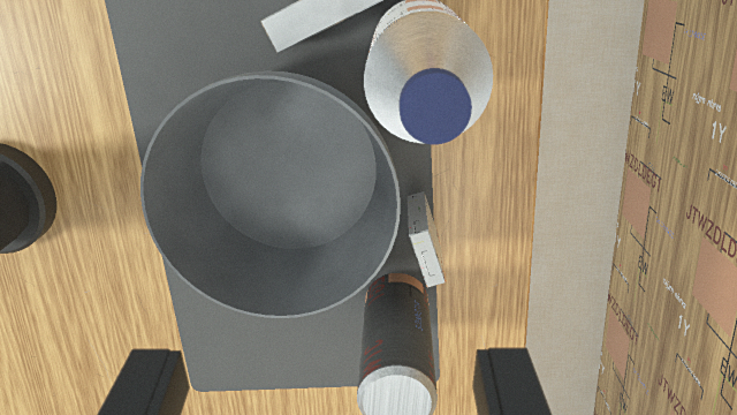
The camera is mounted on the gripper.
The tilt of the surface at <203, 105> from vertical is 14°.
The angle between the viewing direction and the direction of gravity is 22°.
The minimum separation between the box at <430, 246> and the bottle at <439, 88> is 8 cm.
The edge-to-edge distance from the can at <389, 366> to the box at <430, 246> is 3 cm.
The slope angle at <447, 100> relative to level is 0°.
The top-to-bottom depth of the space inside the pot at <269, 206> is 8 cm.
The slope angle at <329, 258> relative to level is 72°.
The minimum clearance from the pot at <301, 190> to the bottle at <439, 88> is 2 cm.
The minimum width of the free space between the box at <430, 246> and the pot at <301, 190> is 1 cm.
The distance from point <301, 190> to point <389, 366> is 16 cm.
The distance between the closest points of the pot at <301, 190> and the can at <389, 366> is 3 cm.
